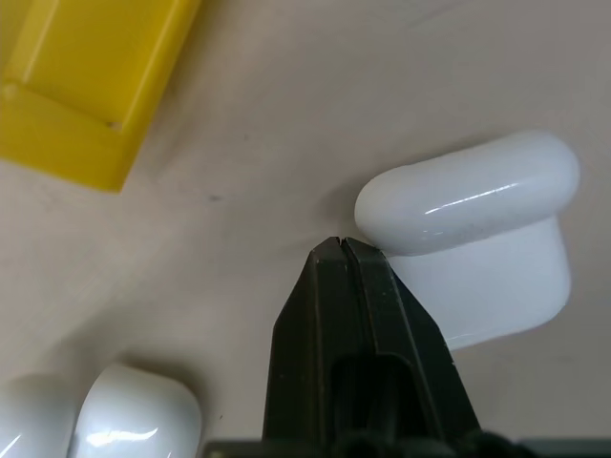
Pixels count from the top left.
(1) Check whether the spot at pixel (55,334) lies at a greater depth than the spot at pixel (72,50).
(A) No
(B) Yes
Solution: B
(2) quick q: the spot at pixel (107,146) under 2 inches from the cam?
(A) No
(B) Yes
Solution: A
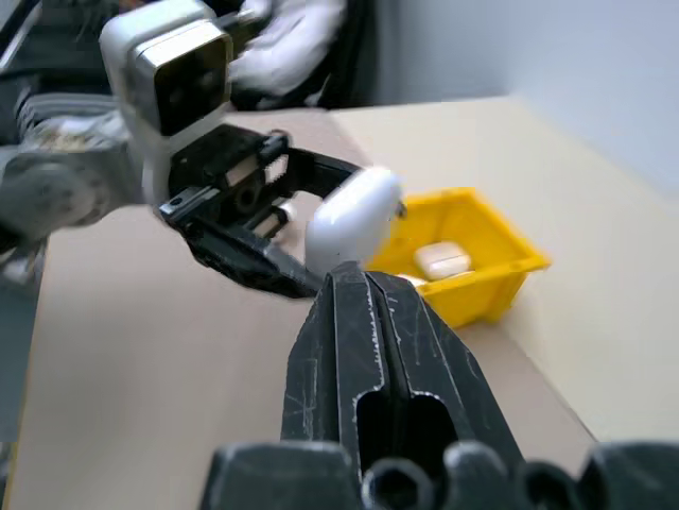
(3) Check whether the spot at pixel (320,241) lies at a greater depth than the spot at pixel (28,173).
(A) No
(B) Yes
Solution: A
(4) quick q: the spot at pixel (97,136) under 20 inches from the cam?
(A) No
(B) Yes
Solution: B
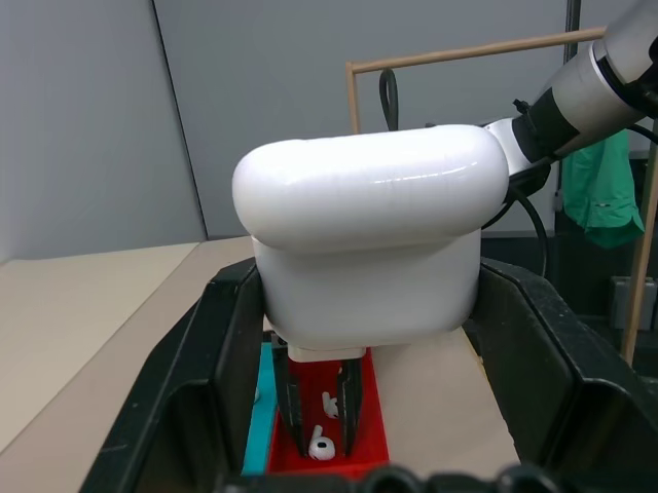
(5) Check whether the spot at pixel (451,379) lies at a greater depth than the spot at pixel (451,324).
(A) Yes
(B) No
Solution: A
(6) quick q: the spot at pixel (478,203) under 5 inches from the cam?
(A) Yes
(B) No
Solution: A
